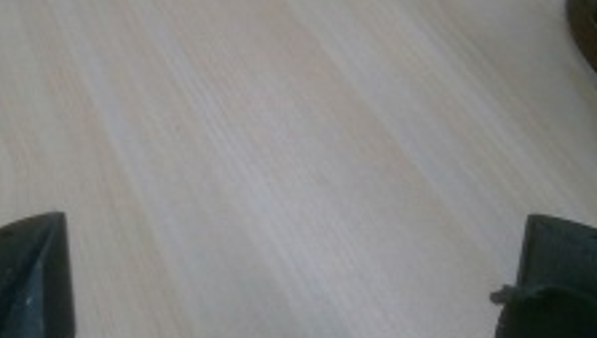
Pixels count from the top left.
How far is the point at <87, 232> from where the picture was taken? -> 0.162 meters
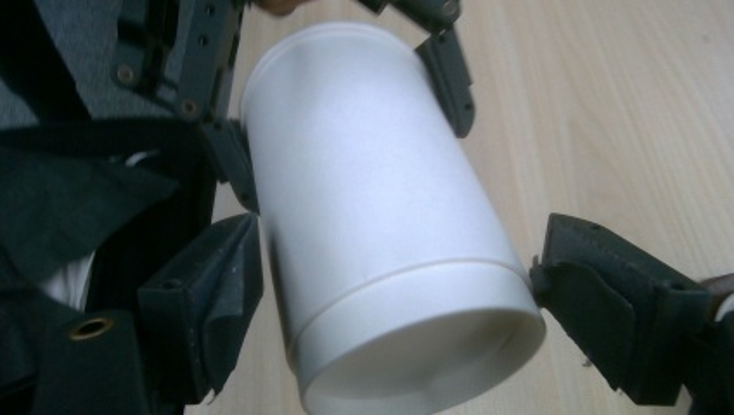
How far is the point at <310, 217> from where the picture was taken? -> 0.097 meters
